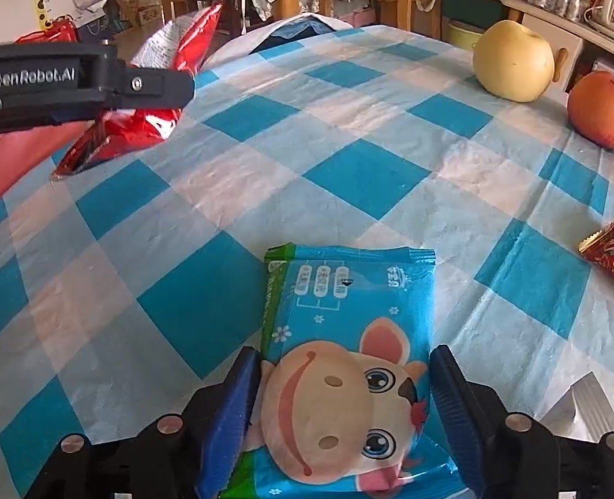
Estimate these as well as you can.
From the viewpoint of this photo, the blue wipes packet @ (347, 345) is 4.4 in away.
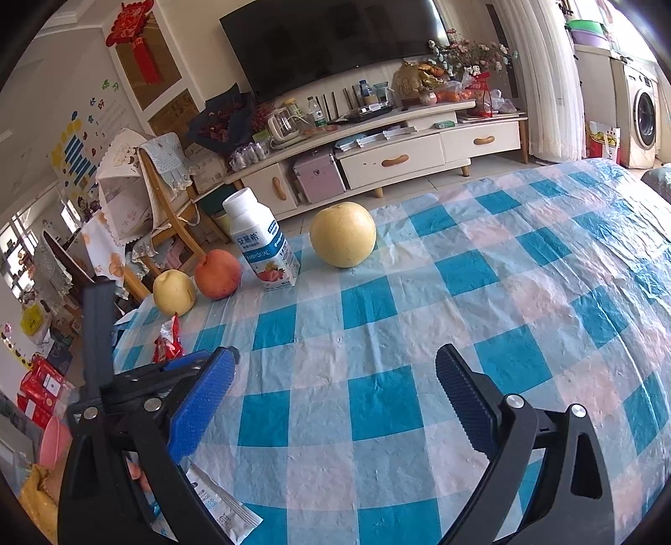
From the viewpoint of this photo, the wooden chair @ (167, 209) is 46.4 in away.
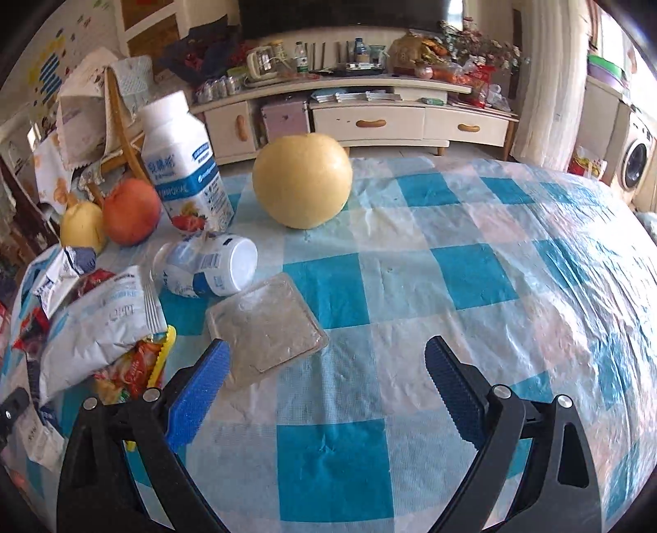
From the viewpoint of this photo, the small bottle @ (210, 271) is 5.9 in away.
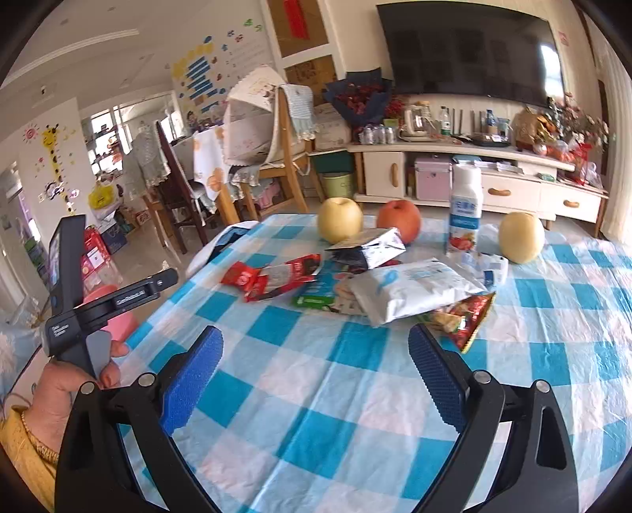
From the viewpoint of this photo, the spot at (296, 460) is 6.0 in away.
